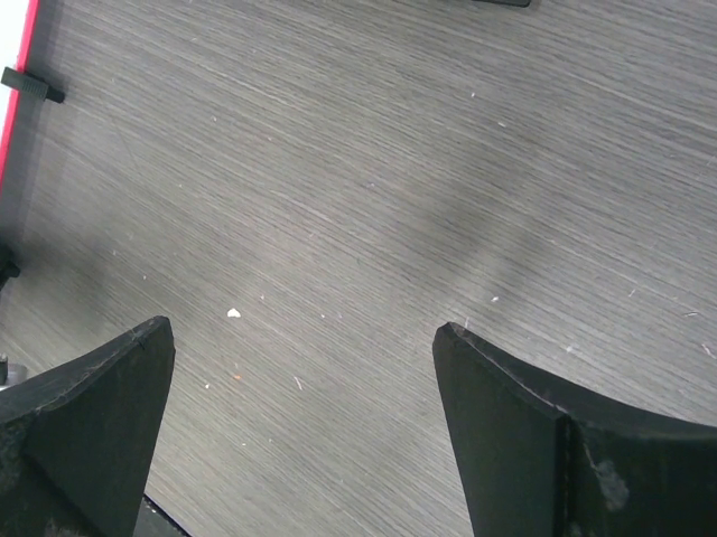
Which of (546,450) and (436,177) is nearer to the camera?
(546,450)

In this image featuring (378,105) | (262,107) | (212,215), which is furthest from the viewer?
(212,215)

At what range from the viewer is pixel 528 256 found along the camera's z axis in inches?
10.23

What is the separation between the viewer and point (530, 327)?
0.867ft

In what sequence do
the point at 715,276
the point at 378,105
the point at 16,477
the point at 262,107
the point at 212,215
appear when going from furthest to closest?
the point at 212,215, the point at 262,107, the point at 378,105, the point at 715,276, the point at 16,477

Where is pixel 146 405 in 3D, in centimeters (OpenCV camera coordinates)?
(-5.5, 3.5, 12.0)

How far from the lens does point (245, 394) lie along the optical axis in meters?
0.336

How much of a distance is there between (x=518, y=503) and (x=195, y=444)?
32.1 centimetres

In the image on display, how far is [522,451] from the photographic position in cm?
9.0

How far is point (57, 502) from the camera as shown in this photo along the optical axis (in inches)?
3.03

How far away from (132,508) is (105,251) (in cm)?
30.1

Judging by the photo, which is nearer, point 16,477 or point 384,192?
point 16,477

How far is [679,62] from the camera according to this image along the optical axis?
0.746 ft

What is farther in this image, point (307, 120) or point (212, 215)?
point (212, 215)

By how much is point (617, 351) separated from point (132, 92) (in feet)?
1.136

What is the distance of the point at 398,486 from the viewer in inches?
11.98

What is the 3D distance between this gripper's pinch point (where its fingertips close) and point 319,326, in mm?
161

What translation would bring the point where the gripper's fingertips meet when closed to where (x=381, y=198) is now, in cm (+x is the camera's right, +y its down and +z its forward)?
(3.0, -6.0, 13.5)

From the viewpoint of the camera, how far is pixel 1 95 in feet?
1.163

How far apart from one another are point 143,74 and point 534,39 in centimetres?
25.3

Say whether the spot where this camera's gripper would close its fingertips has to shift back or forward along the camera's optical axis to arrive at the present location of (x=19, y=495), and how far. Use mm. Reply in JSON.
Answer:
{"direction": "back", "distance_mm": 82}

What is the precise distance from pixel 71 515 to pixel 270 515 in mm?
295

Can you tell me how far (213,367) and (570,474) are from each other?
0.303 m

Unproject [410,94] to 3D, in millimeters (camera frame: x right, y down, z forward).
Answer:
(28, -95, 269)

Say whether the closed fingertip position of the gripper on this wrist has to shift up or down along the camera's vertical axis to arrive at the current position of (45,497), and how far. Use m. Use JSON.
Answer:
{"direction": "down", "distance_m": 0.017}

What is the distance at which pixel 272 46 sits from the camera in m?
0.293

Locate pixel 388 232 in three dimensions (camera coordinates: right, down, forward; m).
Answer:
(0.017, -0.021, 0.284)
